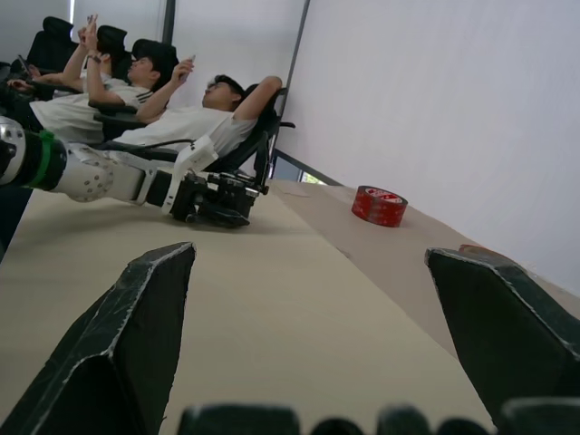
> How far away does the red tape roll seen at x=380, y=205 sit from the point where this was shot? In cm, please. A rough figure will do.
70
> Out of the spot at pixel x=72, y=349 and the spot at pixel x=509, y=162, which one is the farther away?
spot at pixel x=509, y=162
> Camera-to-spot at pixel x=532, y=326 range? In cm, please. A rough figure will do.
6
